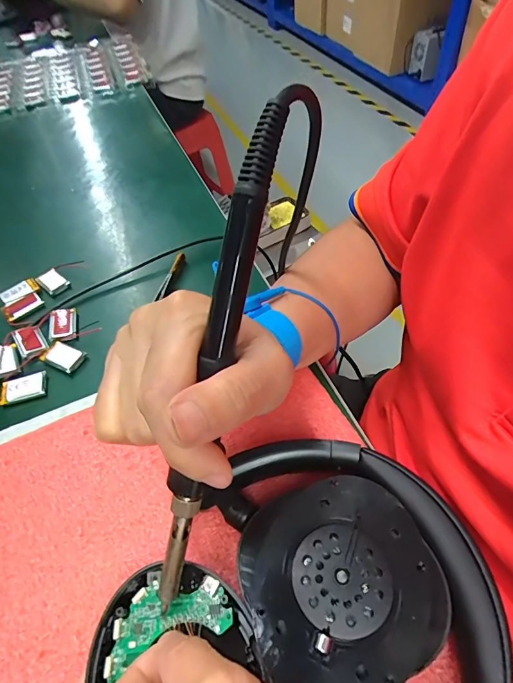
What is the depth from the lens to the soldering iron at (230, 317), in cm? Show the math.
Edge pixels: (317, 97), (160, 596)
Real size across the line of sight ≈ 20.4 cm
Apparent size = √((317 - 160)² + (596 - 97)²) = 523 px
Focal length ≈ 400 px
Depth = focal length × real size / apparent size = 400 × 20.4 / 523 = 15.6 cm
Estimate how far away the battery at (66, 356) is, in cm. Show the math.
Edge pixels: (47, 350), (80, 365)
Real size across the line of sight ≈ 2.8 cm
Apparent size = √((80 - 47)² + (365 - 350)²) = 36 px
Depth = focal length × real size / apparent size = 400 × 2.8 / 36 = 31.1 cm
